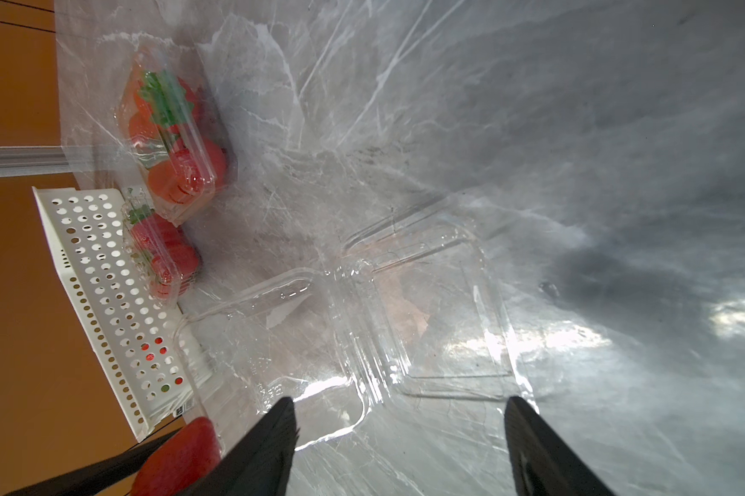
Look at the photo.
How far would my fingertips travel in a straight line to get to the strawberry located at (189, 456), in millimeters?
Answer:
Around 132 millimeters
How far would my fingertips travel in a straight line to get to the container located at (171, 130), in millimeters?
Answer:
Around 232 millimeters
